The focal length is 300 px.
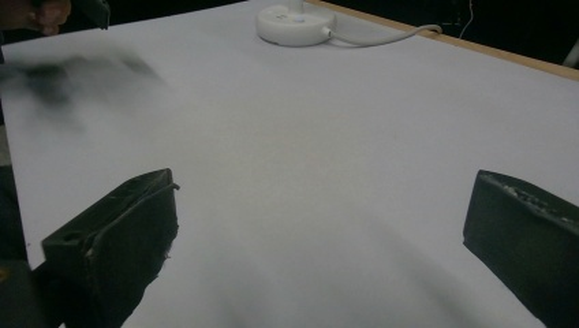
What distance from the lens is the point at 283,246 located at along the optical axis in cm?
17.3

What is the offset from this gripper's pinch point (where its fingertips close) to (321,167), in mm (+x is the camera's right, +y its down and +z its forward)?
(16, -4, 112)

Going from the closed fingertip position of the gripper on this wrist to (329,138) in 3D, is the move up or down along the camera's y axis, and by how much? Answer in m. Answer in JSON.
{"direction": "up", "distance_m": 0.028}

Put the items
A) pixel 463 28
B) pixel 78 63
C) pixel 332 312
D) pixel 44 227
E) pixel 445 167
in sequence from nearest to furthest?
pixel 332 312
pixel 44 227
pixel 445 167
pixel 78 63
pixel 463 28

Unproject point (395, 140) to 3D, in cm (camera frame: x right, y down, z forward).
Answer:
(9.0, -2.0, 25.0)

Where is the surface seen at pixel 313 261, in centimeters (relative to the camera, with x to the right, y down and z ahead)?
(1.4, 5.5, 16.6)

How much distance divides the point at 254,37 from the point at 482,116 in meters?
0.312

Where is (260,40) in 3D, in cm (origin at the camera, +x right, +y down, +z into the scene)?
(-4.1, -17.6, 42.3)

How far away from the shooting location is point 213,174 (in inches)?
8.58

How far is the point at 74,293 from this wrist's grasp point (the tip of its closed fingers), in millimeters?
77

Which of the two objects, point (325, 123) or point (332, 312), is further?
point (325, 123)

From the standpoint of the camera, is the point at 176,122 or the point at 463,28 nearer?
the point at 176,122

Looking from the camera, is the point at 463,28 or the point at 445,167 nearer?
the point at 445,167

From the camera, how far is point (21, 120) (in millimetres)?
270

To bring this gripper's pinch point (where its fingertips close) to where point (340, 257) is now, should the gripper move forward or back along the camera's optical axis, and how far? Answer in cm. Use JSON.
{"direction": "forward", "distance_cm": 5.5}

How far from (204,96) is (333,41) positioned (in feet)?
0.714

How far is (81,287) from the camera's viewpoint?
56mm

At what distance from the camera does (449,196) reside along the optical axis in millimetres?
202

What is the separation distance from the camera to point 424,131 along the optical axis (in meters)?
0.259

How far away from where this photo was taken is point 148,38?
0.426 meters

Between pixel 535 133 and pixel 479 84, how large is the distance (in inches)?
3.65

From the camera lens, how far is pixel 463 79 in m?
0.334

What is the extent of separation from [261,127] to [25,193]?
0.177 m

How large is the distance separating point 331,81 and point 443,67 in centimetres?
14.4

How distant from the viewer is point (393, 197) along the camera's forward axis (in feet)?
0.662

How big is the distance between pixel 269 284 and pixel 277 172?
0.282ft

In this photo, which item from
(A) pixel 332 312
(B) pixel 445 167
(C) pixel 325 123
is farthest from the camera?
(C) pixel 325 123
